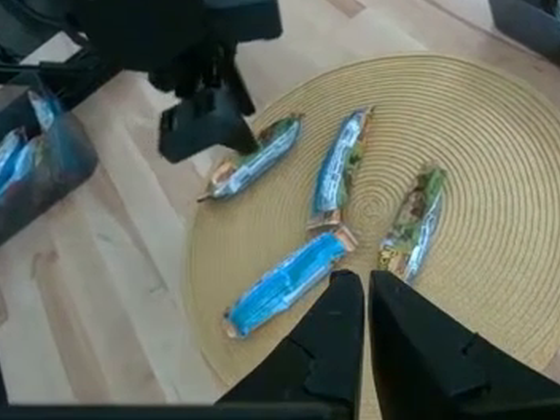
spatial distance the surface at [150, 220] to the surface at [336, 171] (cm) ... 21.4
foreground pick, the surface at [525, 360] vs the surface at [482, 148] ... surface at [525, 360]
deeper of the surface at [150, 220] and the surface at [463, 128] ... surface at [150, 220]
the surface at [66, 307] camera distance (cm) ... 54.5
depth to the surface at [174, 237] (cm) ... 53.2
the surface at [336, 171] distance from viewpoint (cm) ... 46.0
